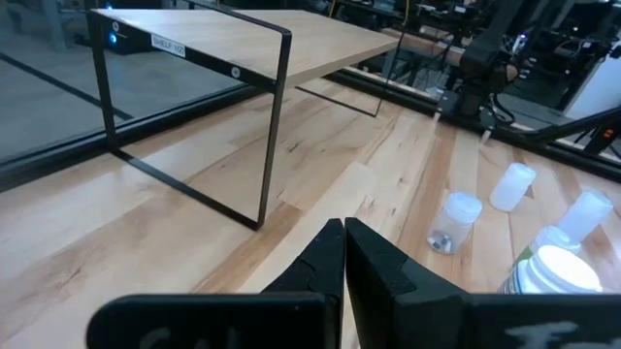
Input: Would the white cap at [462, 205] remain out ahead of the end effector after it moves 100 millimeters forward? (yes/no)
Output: yes
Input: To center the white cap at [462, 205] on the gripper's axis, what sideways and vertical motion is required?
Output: right by 135 millimeters, then down by 74 millimeters
